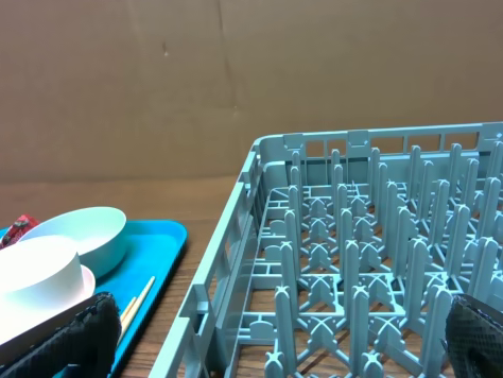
**Is the dish rack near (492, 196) sitting left or right of the fingertips?**
Right.

**How far do I need to slide sideways to line up with the bowl near (91, 225), in inches?**
10.0 inches to the left.

**In the direction the gripper is pointing, how far off is the dish rack, in inches?**
About 9.6 inches.

**What's the along-axis gap between the gripper tips and the bowl near (91, 225), in inches?**
About 12.5 inches.

